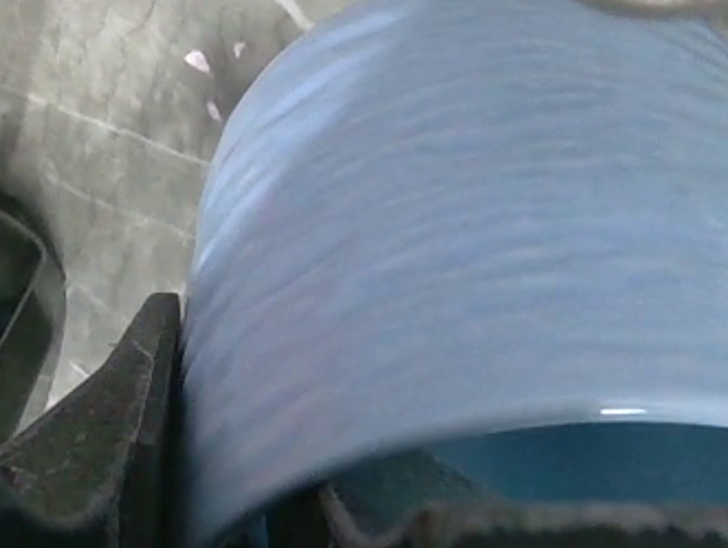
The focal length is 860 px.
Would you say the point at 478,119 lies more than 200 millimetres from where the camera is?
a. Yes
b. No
b. No
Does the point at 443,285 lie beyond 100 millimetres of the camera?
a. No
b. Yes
a. No
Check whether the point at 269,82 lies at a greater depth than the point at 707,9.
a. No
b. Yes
b. Yes
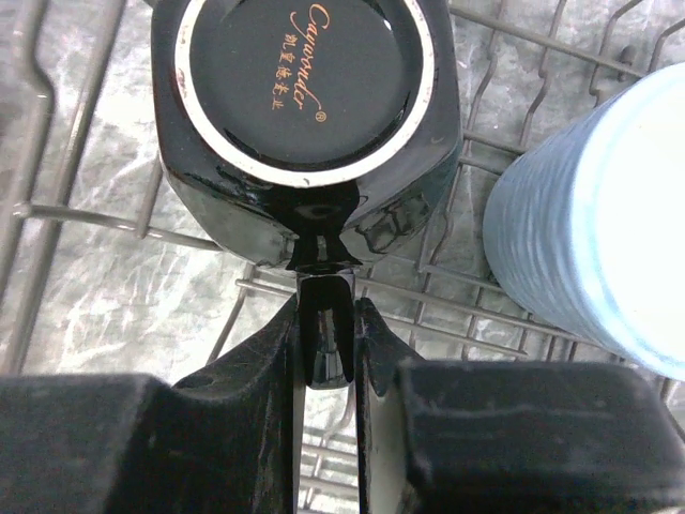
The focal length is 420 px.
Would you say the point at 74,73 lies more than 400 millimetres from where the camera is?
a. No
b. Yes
a. No
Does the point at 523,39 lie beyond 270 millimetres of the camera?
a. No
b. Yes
a. No
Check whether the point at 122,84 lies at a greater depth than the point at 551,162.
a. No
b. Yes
b. Yes
